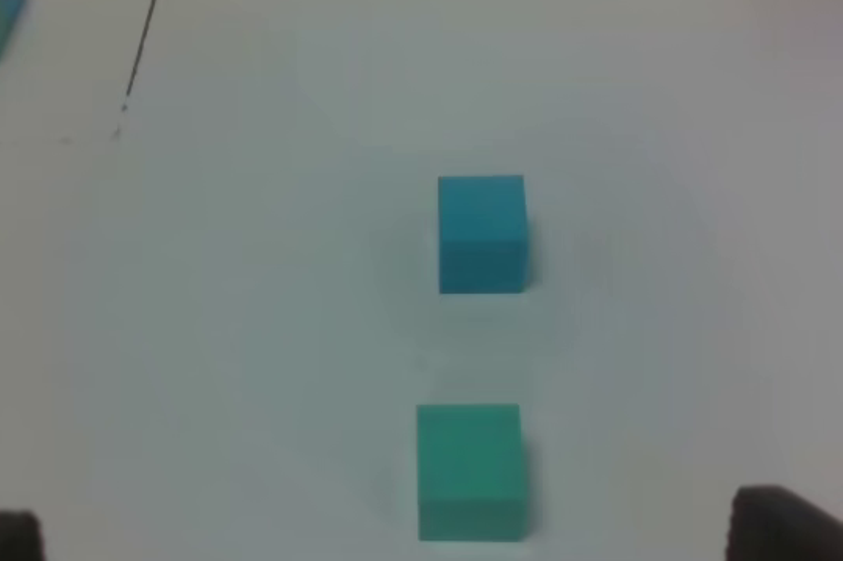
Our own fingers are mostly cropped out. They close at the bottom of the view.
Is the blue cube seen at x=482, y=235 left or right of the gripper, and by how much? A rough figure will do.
60 millimeters right
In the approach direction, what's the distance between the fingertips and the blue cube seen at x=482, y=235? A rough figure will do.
260 millimeters
